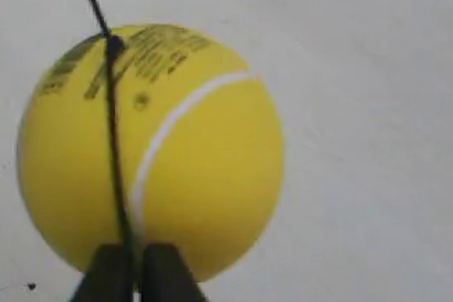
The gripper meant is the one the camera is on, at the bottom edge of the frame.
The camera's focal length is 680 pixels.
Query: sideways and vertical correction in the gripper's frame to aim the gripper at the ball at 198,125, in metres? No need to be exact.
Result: right 0.01 and up 0.03
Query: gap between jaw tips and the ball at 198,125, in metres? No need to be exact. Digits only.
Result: 0.03
